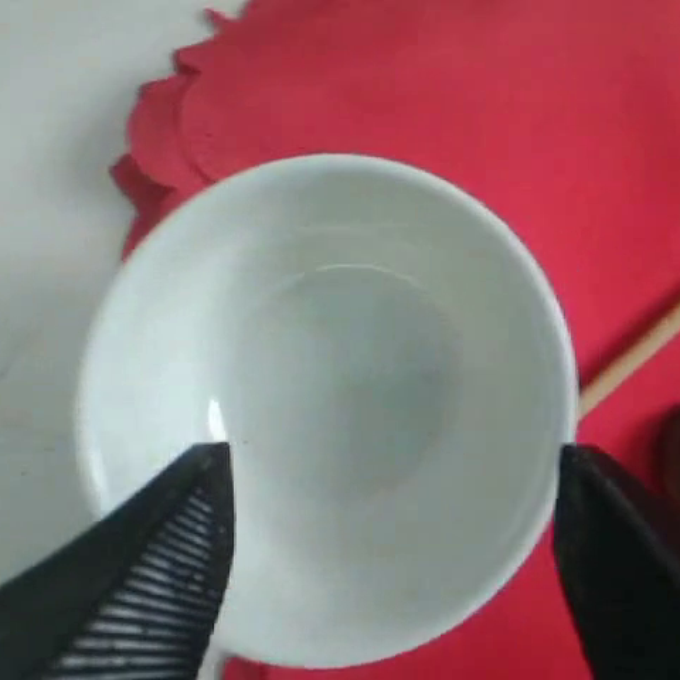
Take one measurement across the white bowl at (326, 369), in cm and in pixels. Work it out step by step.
Actual size ~ 12.6 cm
Edge pixels: (167, 219), (498, 589)
Size in pixels = sqrt((498 - 167)**2 + (589 - 219)**2) = 496 px
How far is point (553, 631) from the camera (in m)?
0.225
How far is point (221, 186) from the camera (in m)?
0.183
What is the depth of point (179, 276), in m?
0.195
